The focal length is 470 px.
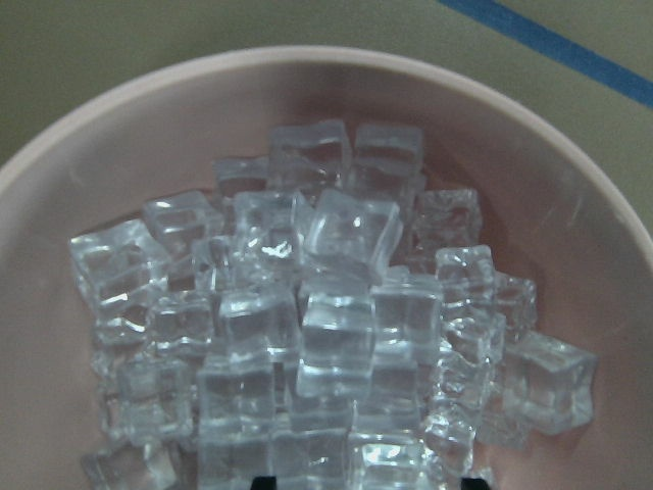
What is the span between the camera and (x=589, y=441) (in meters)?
0.153

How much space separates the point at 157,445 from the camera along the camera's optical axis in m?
0.167

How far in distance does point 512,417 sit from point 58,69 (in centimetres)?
22.2

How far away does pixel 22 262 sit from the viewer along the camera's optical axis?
13.0 cm

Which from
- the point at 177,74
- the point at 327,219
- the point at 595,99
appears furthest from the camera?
the point at 595,99

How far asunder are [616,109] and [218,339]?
19.2cm

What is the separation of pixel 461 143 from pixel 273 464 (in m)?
0.121

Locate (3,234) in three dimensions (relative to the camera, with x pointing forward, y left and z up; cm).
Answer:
(11.6, 8.0, 0.2)

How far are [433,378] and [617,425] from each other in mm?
56

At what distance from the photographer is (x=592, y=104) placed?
8.05 inches

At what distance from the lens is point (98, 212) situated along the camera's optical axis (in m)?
0.145

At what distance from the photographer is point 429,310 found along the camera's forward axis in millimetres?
149

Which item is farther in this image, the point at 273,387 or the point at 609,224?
the point at 273,387

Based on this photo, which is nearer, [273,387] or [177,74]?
[177,74]

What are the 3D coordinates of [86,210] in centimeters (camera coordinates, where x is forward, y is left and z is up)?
(13.9, 7.1, 1.0)

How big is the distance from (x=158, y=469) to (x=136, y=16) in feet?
0.577

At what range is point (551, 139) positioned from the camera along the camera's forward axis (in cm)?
11.2

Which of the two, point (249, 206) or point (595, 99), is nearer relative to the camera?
point (249, 206)

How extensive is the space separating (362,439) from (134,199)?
11.0 centimetres

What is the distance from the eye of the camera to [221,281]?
6.07 inches

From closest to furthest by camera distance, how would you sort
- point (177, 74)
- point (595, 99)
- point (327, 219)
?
1. point (177, 74)
2. point (327, 219)
3. point (595, 99)

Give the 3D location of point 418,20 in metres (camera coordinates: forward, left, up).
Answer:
(0.196, -0.038, 0.093)

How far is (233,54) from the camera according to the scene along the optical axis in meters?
0.104
